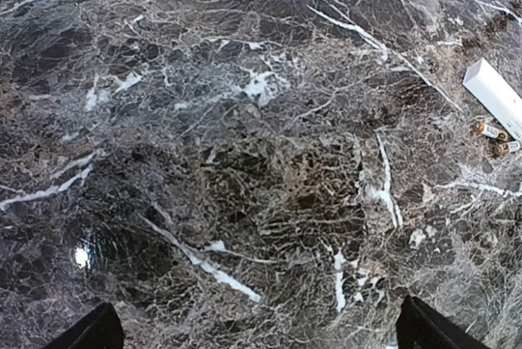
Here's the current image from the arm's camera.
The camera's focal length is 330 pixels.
Distance between end-effector fingertips and the battery at pixel 480,128?

26.9 centimeters

